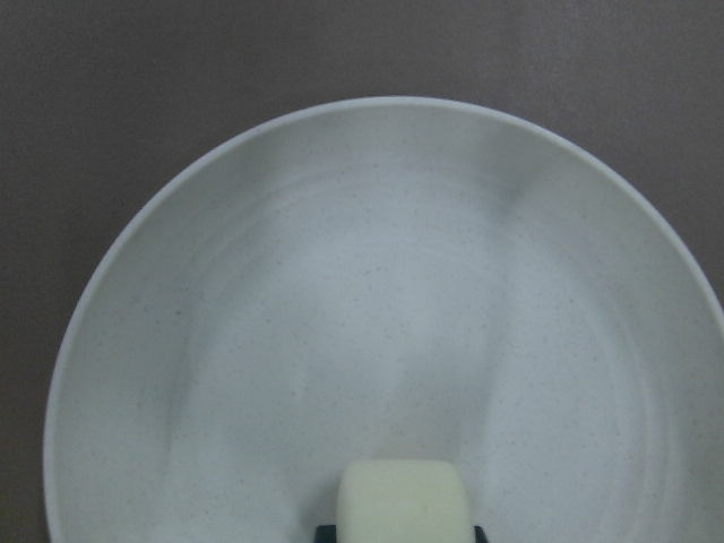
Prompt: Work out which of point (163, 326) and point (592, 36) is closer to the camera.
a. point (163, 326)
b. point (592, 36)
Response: a

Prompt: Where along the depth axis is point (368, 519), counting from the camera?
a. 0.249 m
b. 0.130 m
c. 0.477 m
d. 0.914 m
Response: b

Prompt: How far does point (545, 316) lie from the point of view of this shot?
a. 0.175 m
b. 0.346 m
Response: a

